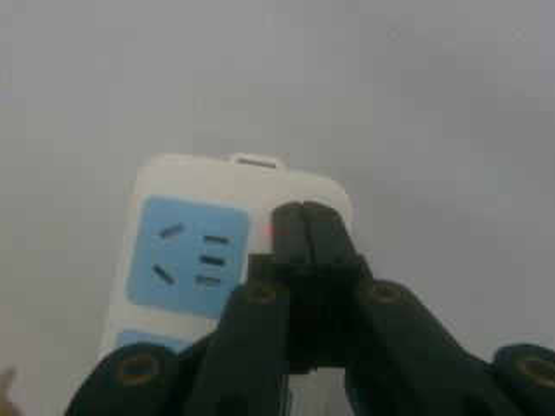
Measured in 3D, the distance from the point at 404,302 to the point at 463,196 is 9.6 centimeters.
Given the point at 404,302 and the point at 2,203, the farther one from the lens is the point at 2,203.
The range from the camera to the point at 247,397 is 4.8 centimeters.
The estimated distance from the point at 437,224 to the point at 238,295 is 10.3 centimeters.
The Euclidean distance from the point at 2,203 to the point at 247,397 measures 14.9 centimeters.
